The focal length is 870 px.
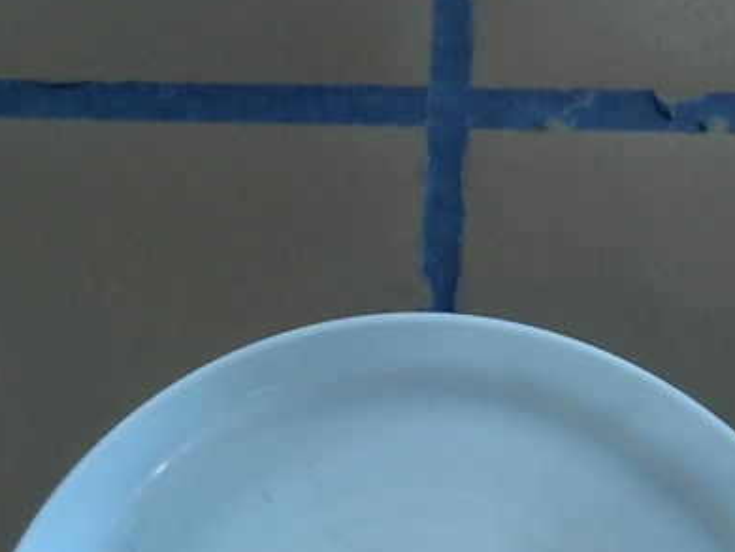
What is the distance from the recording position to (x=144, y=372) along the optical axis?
20.3 centimetres

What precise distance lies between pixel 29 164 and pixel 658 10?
0.501 feet

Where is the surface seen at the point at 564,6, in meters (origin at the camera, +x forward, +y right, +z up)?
(0.205, 0.046, 0.063)

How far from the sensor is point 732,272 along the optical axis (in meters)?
0.189

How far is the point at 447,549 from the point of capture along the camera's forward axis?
18.3cm

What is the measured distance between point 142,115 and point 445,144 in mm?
73

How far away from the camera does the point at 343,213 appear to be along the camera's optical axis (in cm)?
20.3

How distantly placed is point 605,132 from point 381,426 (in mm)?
84

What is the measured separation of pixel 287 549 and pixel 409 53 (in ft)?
0.383

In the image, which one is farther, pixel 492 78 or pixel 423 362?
pixel 492 78

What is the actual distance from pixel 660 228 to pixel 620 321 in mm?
23

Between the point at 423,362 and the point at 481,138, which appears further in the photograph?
the point at 481,138

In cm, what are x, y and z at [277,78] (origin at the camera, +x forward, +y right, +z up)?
(21.2, -2.1, 4.7)

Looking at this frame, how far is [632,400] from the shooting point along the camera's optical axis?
6.84 inches

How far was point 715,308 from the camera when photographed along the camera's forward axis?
0.619ft

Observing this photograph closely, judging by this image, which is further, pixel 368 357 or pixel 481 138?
pixel 481 138

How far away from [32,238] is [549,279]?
122 mm

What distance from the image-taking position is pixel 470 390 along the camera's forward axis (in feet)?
0.597

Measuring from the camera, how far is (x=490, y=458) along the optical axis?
0.183 meters

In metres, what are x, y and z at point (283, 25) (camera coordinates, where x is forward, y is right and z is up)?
(0.214, -0.020, 0.060)

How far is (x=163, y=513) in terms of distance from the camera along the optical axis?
0.612ft
